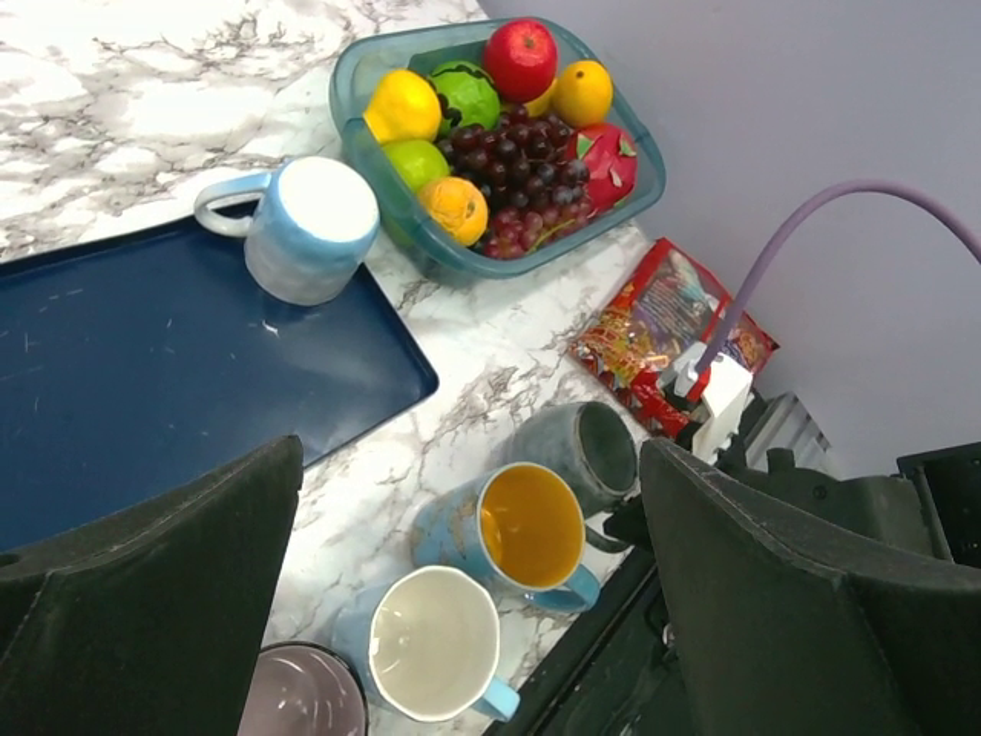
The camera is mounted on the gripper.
Query: If the camera's axes are x right, y down, z forward, what are the coordinates of the mug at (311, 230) relative to the camera, in centimeters?
Result: (-12.8, -10.1, 41.9)
Query: Using the camera's axis convention (x right, y down, z forward), give the vector in centimeters that goes from the gripper's fingertips to the handle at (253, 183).
Result: (-16.5, -15.5, 27.5)
